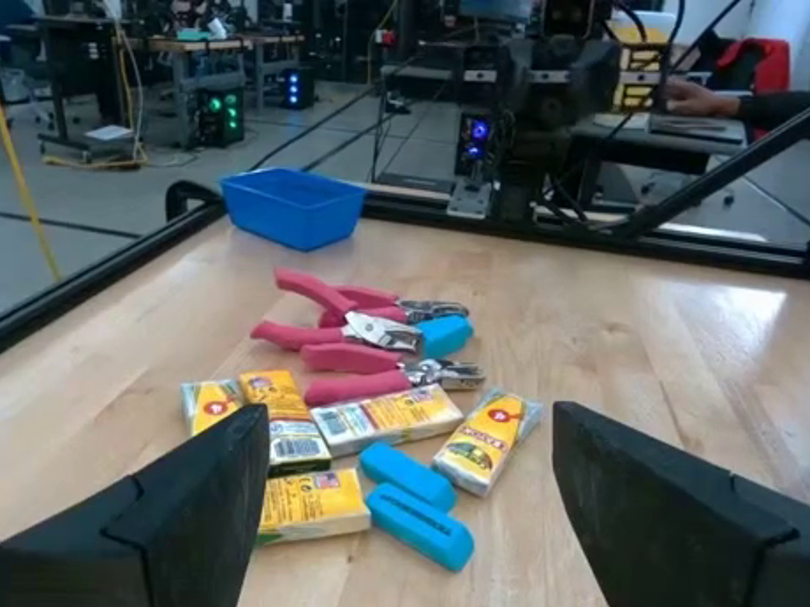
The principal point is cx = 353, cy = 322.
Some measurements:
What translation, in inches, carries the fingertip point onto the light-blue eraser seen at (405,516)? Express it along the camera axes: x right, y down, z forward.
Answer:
[0.6, 3.1, 7.0]
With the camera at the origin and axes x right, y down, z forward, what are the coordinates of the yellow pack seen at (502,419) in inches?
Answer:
[3.7, 2.4, 14.1]
